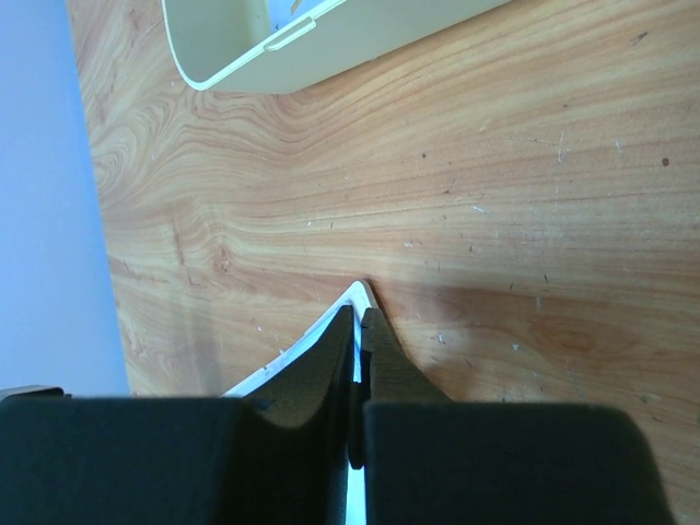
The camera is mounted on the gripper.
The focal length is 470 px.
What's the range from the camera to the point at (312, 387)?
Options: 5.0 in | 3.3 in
3.3 in
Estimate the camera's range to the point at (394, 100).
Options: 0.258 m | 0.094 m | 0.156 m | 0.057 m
0.156 m
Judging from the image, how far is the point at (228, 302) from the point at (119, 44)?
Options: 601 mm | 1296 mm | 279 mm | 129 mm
279 mm
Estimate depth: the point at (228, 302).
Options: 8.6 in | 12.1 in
12.1 in
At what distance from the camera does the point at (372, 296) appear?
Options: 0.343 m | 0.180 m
0.180 m
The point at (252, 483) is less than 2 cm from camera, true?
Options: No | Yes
No
